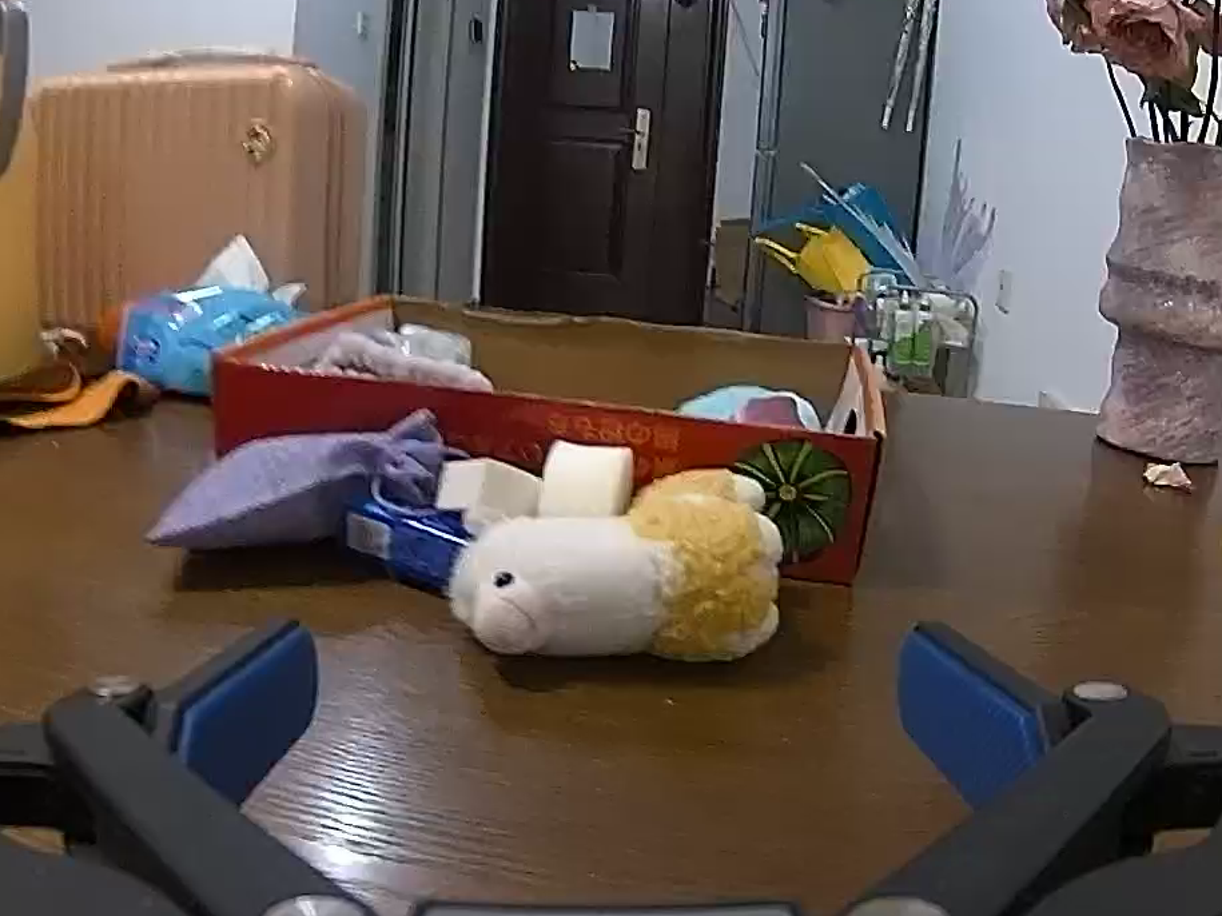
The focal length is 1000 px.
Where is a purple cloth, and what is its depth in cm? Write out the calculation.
Location: (278, 486)
Opposite edges: (285, 435), (304, 543)
Span in pixels = sqrt((304 - 285)^2 + (543 - 435)^2) = 110 px
Actual span: about 4.7 cm
Distance from the camera = focal length * actual span / span in pixels = 1000 * 4.7 / 110 = 42.7 cm
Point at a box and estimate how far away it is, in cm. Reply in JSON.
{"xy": [605, 371], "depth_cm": 66.5}
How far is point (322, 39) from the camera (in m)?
3.037
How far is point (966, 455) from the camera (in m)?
0.654
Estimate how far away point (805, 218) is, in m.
3.037
